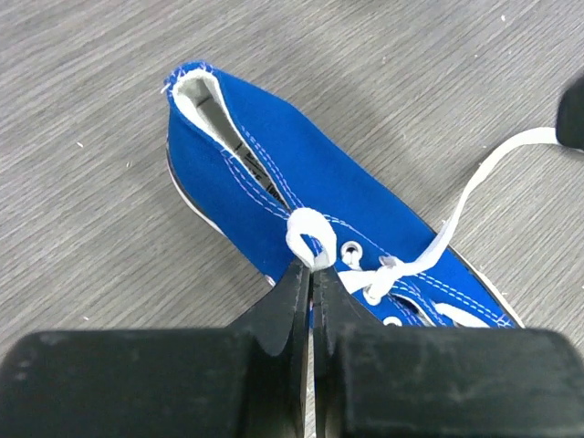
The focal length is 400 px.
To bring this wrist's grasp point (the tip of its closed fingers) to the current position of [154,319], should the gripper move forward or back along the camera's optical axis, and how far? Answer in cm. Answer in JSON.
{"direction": "forward", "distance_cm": 4.8}

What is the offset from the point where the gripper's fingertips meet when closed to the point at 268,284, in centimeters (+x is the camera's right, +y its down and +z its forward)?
(-1.8, 1.5, 5.8)

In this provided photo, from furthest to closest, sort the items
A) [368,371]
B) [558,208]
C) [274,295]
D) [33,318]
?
[558,208], [33,318], [274,295], [368,371]

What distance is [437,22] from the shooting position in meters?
0.24

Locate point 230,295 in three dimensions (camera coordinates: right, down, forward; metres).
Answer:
(-0.031, 0.039, 0.204)

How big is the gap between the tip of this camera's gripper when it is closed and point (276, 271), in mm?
18

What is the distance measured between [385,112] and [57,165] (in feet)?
0.58

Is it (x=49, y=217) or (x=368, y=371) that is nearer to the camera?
(x=368, y=371)

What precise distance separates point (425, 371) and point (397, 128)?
216 mm

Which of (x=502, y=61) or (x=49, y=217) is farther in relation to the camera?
(x=502, y=61)

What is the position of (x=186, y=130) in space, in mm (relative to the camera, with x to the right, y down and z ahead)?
(-39, -33, 149)

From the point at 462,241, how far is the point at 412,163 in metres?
0.05

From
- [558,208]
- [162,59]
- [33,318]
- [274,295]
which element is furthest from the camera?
[558,208]

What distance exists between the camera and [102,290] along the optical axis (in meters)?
0.20

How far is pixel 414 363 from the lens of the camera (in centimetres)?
3.2

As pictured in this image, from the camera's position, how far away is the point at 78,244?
197 millimetres

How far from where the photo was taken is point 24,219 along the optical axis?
0.641ft

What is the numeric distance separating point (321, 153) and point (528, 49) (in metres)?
0.18

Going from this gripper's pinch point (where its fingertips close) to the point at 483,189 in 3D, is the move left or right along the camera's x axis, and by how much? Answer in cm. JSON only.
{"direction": "right", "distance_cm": 11.1}

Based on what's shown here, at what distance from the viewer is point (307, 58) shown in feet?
0.75

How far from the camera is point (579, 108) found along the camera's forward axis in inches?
2.72

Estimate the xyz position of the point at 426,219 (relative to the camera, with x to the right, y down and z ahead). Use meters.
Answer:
(0.079, 0.000, 0.225)

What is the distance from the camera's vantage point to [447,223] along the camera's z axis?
0.670 feet

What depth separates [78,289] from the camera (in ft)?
0.64

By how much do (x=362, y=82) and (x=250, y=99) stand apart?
9.4cm

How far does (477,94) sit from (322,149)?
0.12 m

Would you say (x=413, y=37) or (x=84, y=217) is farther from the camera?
(x=413, y=37)
